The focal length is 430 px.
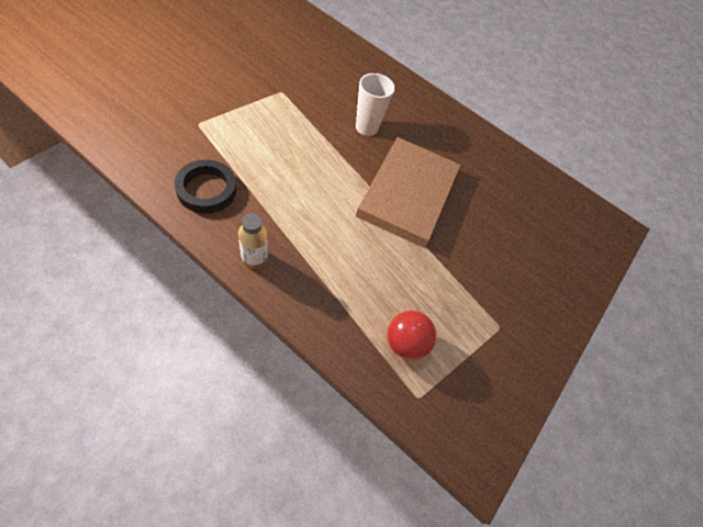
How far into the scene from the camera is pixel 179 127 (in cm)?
86.4

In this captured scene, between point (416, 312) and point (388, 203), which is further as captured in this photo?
point (388, 203)

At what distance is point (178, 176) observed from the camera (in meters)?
0.778

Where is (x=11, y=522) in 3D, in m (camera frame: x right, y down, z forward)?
(-0.970, 0.738, 1.226)

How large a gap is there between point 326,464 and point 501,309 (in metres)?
0.942

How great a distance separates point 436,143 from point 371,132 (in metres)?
0.150

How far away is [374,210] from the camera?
2.631ft

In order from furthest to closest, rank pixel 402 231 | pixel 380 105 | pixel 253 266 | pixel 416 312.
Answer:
1. pixel 380 105
2. pixel 402 231
3. pixel 253 266
4. pixel 416 312

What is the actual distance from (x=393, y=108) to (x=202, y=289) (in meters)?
1.048

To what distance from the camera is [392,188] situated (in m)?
0.835

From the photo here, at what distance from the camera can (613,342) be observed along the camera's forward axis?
5.979ft

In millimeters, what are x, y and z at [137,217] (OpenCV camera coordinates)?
(-875, -187, 1759)

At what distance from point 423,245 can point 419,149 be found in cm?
22.3

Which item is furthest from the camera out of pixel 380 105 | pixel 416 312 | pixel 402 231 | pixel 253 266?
pixel 380 105

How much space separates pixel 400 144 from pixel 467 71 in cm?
199.5

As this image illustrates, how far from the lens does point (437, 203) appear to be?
0.834m

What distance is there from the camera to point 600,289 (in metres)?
0.831

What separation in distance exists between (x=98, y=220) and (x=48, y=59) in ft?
3.109

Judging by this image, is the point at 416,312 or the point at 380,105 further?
the point at 380,105

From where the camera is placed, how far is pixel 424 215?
2.671ft

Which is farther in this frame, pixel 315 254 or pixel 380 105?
pixel 380 105

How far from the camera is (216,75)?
953mm

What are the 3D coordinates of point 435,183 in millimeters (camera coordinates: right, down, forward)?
(168, -159, 858)
